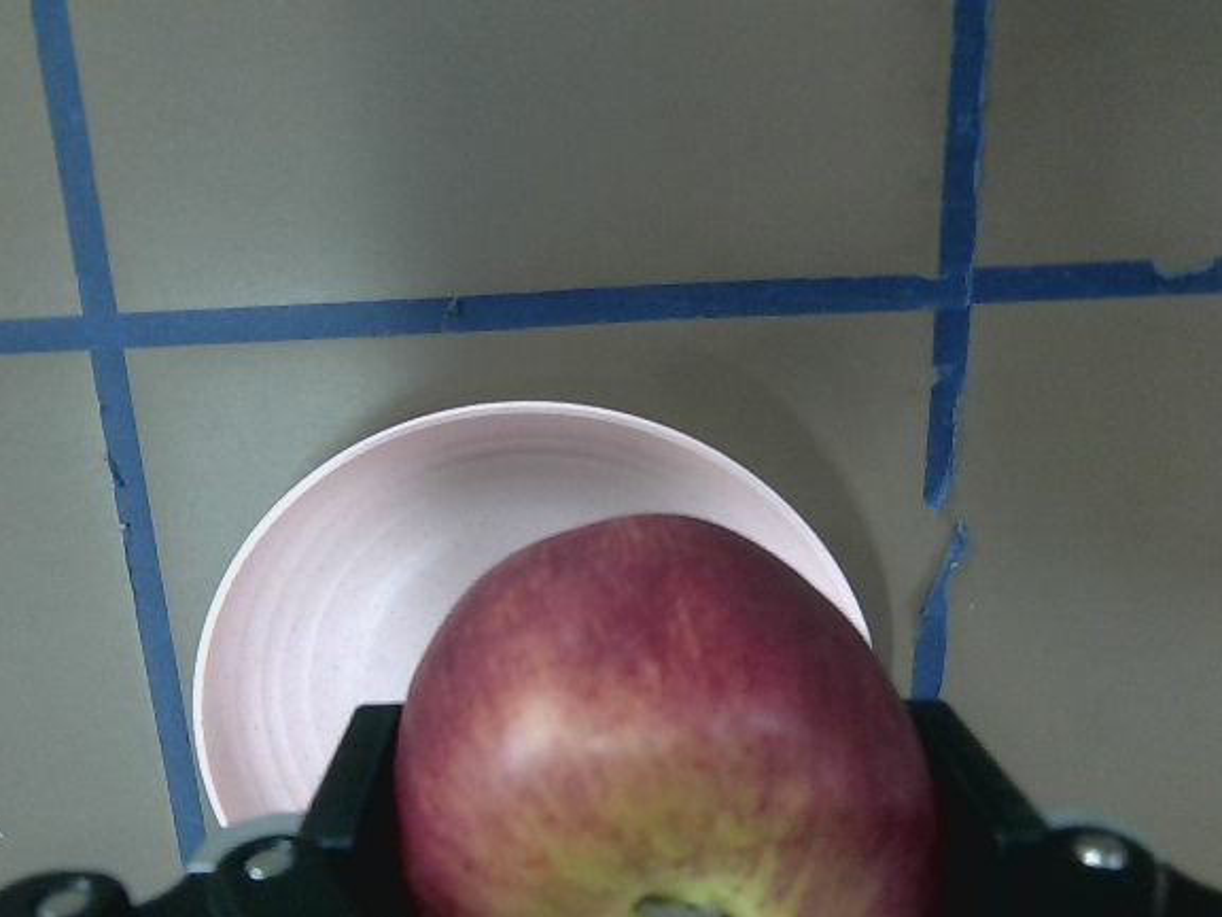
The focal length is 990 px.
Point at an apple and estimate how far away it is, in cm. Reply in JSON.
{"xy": [667, 805], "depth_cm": 11.1}
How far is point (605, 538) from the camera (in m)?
0.139
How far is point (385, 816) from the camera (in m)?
0.127
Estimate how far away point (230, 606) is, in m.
0.278
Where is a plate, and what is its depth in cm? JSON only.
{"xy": [332, 599], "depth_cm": 29.6}
